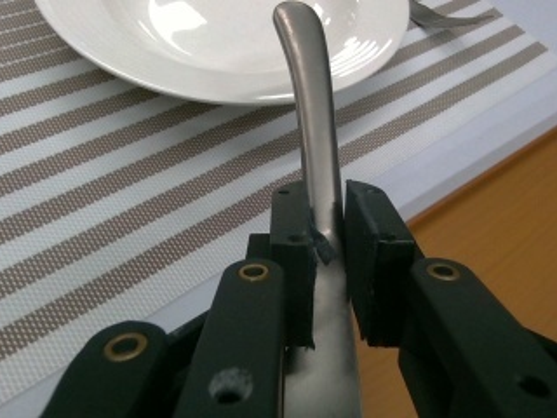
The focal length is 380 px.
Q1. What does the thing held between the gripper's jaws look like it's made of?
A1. Metal, probably stainless steel

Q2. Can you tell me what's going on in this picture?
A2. A black gripper is holding a piece of metal cutlery by its handle above a striped placemat with a white dish on it.

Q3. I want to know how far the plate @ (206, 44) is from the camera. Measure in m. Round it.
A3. The estimated depth of the plate @ (206, 44) from the camera is 0.23 m.

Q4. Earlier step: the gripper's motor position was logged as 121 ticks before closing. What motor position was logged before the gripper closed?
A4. 121 ticks

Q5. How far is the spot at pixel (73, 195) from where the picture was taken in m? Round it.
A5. The spot at pixel (73, 195) has a depth from the camera of 0.18 m.

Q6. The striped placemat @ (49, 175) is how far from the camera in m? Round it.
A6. The striped placemat @ (49, 175) appears at a camera distance of 0.18 m.

